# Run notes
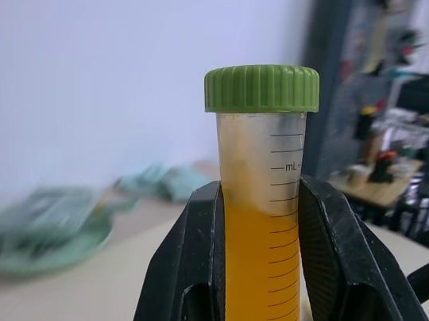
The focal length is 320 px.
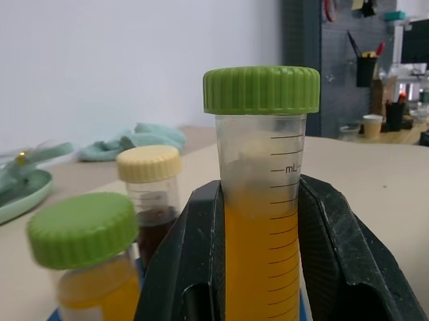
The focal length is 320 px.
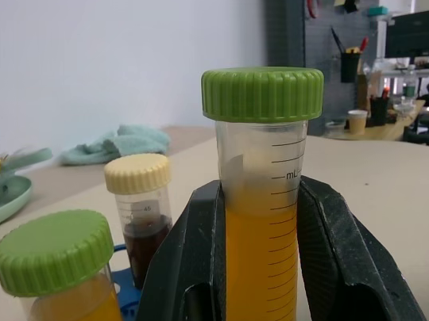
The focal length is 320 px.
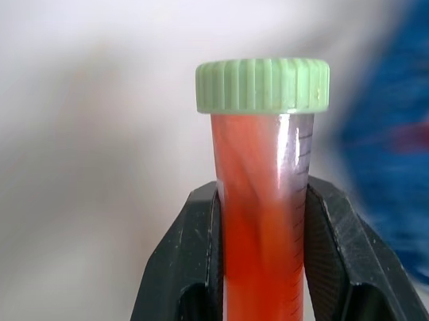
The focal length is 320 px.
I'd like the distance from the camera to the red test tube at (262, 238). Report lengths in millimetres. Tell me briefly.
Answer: 77 mm or so.
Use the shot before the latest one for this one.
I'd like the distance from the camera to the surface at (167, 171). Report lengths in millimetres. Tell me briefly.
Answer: It's 176 mm away.
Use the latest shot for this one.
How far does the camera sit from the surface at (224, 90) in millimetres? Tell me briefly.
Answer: Roughly 72 mm from the viewpoint.
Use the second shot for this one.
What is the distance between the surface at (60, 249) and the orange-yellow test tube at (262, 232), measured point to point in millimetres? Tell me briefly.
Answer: The distance is about 63 mm.
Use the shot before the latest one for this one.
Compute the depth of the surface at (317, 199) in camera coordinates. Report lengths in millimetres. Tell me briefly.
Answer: Somewhere near 78 mm.
